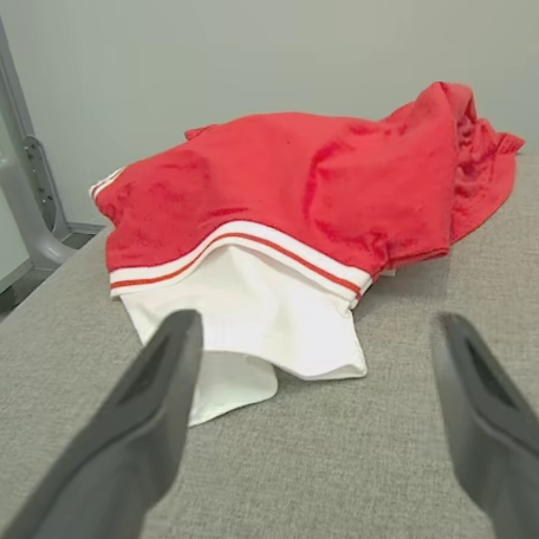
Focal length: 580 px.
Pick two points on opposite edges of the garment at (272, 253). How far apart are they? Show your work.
Actual size ≈ 27.2 cm
Edge pixels: (120, 297), (512, 185)
Size in pixels = sqrt((512 - 120)^2 + (297 - 185)^2) = 408 px
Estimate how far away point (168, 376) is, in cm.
8.7
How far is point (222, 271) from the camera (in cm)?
29.9
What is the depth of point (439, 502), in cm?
21.4
